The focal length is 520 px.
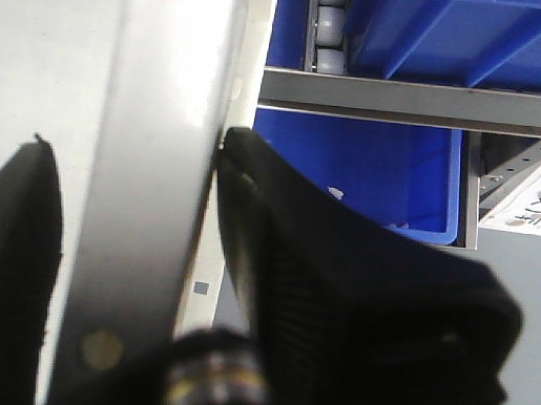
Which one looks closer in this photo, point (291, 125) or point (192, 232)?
point (192, 232)

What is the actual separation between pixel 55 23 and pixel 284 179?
0.817 feet

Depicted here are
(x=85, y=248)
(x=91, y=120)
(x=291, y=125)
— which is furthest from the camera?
(x=291, y=125)

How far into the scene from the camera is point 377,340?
0.200 feet

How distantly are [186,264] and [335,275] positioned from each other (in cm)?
3.3

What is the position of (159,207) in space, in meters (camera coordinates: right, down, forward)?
(-0.019, 0.001, 0.088)

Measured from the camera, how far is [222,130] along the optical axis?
0.345 ft

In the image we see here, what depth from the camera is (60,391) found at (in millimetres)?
69

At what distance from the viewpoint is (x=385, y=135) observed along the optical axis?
98.8 cm

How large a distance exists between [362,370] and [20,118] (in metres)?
0.283

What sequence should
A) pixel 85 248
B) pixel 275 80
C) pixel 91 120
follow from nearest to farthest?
pixel 85 248 → pixel 91 120 → pixel 275 80

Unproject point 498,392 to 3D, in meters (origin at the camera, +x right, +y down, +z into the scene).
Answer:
(0.029, 0.025, 0.067)

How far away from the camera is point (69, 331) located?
0.080 m

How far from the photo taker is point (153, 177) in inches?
3.48

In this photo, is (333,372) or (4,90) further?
(4,90)

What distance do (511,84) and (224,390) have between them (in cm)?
42.3

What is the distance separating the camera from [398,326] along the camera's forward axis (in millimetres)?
60

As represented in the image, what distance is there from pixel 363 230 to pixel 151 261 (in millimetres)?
35

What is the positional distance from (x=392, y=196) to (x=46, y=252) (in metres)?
0.948

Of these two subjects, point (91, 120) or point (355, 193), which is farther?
point (355, 193)

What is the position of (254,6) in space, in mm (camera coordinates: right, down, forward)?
(-9, -118, 314)

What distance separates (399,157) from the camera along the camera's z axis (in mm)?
1017

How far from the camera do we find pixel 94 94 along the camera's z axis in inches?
11.37
